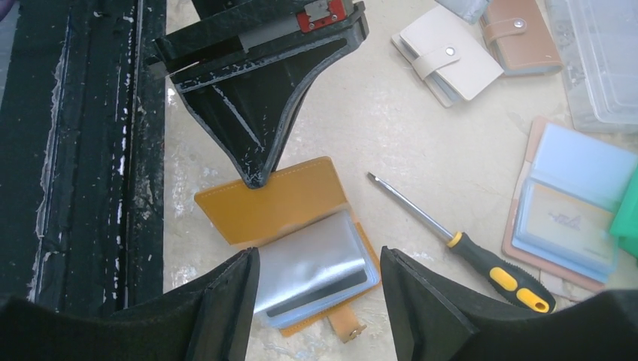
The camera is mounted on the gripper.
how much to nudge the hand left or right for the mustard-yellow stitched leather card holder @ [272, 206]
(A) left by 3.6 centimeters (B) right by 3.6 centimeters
(A)
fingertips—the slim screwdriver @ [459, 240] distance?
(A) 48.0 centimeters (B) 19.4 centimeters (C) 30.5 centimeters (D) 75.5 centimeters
(B)
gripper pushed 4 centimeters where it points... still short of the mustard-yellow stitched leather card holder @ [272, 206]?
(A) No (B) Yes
(B)
